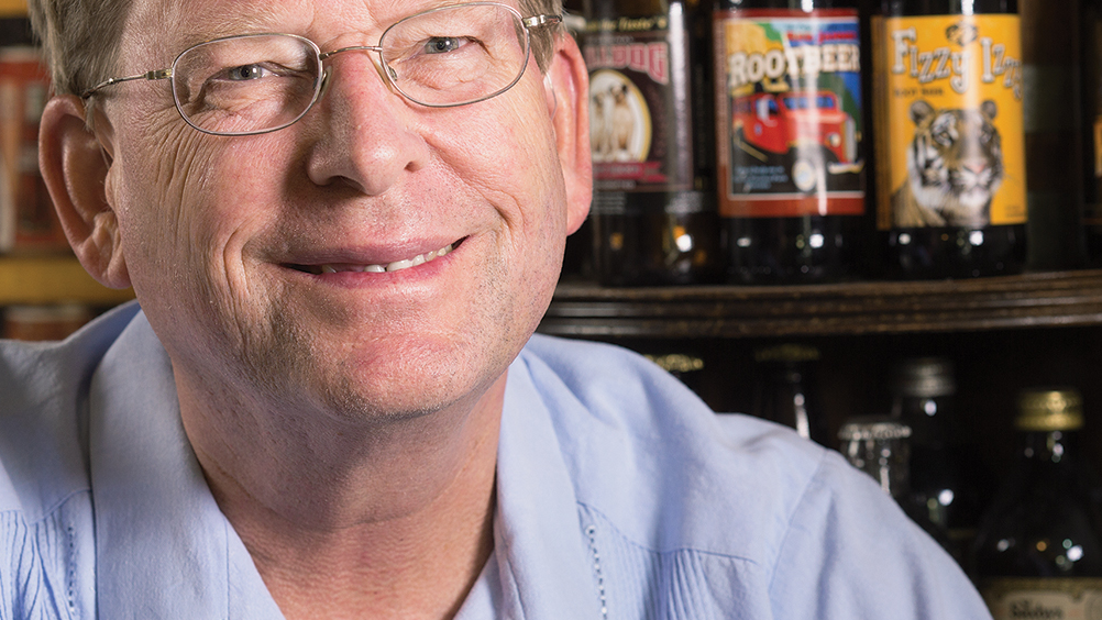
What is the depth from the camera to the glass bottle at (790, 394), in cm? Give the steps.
Edges: (801, 343), (801, 436)
Actual span parallel to the image plane ≈ 4.0 cm
Span in pixels = 436 - 343 = 93 px
Focal length ≈ 3400 px
Distance = focal length * actual span / span in pixels = 3400 * 4.0 / 93 = 146.2 cm
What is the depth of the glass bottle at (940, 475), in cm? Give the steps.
Edges: (898, 362), (965, 564)
Actual span parallel to the image plane ≈ 9.1 cm
Span in pixels = sqrt((965 - 898)^2 + (564 - 362)^2) = 213 px
Distance = focal length * actual span / span in pixels = 3400 * 9.1 / 213 = 145.3 cm
